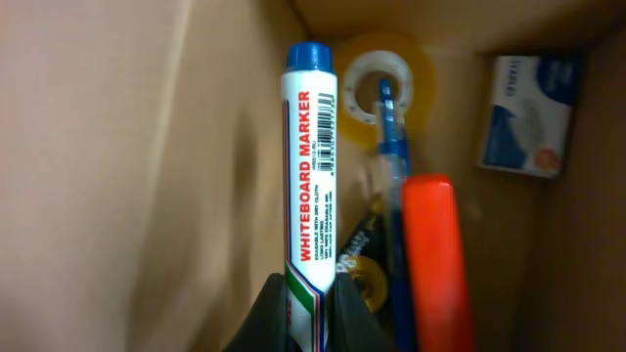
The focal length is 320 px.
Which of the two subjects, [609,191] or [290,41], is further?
[290,41]

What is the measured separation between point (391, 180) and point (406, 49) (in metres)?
0.064

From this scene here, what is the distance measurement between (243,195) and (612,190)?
0.443 ft

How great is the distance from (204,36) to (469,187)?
0.134 m

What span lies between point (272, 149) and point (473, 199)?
0.335ft

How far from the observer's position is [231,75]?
11.7cm

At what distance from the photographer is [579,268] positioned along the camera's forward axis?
0.383ft

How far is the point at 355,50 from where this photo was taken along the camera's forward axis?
0.157 m

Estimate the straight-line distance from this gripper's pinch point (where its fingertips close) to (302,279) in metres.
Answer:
0.021

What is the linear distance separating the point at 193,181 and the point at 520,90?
141 millimetres

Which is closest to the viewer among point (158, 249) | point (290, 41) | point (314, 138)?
point (314, 138)

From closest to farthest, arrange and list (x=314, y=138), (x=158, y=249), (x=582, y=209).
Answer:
(x=314, y=138) < (x=158, y=249) < (x=582, y=209)

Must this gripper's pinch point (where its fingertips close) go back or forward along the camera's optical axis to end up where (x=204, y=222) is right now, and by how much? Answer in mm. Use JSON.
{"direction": "forward", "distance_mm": 22}

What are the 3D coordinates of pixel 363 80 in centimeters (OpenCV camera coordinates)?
(2.5, -4.8, 15.8)

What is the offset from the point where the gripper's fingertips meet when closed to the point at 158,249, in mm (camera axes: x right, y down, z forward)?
(-47, -11, 4)

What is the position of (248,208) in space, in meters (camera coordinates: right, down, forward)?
(-0.029, 0.014, 0.144)

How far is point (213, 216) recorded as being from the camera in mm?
121

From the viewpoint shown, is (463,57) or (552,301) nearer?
(552,301)

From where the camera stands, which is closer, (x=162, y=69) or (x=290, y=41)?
(x=162, y=69)

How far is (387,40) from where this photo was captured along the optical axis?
152 mm

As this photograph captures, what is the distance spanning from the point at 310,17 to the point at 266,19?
0.032 meters

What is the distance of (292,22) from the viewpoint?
0.152 metres

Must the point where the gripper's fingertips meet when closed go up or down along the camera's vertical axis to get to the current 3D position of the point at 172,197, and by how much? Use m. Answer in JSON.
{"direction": "up", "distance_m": 0.027}

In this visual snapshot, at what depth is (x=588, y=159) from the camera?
12.0cm

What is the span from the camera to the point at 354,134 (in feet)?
0.533

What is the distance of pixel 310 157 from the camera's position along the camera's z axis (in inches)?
2.91

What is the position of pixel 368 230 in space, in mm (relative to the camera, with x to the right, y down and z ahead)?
(27, 26, 155)
